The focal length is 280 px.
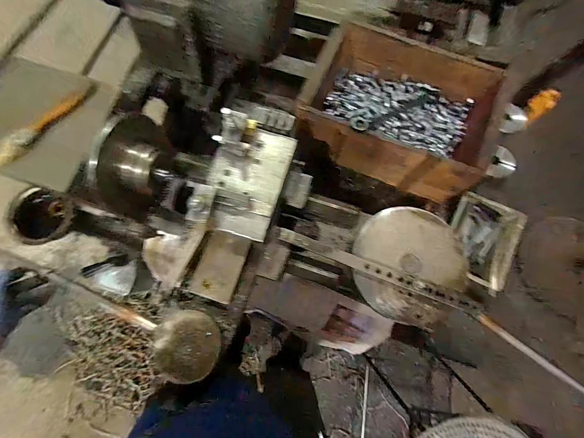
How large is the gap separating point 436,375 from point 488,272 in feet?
2.40

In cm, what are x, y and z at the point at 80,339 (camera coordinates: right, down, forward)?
(-92.1, 52.5, 120.5)

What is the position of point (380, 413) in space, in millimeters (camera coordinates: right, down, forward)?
(364, 802, 1140)

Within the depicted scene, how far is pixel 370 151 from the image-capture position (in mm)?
562

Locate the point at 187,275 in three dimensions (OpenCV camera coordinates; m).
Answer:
(-0.167, 0.090, 0.442)

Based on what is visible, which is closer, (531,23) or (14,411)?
(531,23)

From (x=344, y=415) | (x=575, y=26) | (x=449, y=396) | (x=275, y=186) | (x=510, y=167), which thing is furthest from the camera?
(x=344, y=415)

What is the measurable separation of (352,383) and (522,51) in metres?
1.27

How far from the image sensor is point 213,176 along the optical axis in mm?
450

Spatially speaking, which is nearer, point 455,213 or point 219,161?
point 219,161

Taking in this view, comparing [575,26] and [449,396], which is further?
[449,396]

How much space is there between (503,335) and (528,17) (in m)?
0.78

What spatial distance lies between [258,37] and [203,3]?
10.0 cm

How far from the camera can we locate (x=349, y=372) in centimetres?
118.6

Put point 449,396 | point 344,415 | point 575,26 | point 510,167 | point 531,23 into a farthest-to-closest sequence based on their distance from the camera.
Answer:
1. point 344,415
2. point 449,396
3. point 531,23
4. point 575,26
5. point 510,167

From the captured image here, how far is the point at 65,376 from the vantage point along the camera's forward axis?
3.931 feet

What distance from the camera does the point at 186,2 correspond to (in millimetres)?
459

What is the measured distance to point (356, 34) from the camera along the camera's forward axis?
1.992 feet

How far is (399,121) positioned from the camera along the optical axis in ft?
1.95

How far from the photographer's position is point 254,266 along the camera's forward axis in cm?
45.3

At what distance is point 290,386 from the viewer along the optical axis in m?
0.67

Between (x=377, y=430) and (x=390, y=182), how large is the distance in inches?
42.91

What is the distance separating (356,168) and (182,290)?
425 mm
